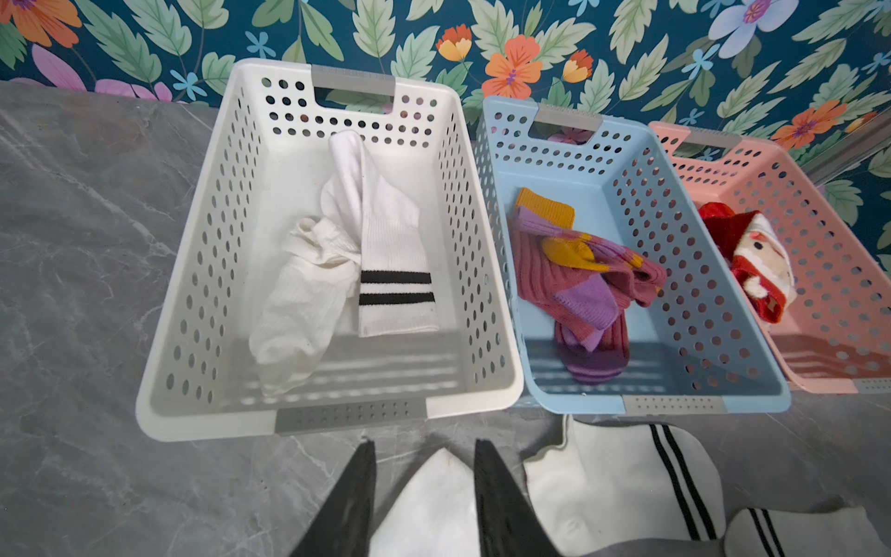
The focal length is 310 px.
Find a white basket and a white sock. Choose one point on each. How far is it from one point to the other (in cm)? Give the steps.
White basket: pixel (382, 379), depth ≈ 25.7 cm
White sock: pixel (372, 210), depth ≈ 26.8 cm
Offset across the image ≈ 13.3 cm
Depth offset = 26.8 - 25.7 = 1.1 cm
Distance = √(offset across the image² + depth offset²) = √(13.3² + 1.1²) = 13.3 cm
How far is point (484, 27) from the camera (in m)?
0.339
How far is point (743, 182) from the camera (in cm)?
43.8
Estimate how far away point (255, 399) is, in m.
0.234
